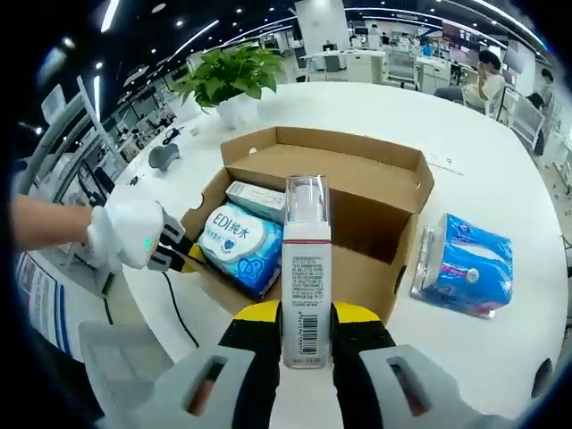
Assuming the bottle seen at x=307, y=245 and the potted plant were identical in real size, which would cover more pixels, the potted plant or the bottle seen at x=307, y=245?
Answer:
the bottle
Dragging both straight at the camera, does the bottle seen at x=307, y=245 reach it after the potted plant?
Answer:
no
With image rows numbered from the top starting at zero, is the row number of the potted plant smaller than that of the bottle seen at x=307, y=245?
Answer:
yes
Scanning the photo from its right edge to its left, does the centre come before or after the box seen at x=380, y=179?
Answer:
after
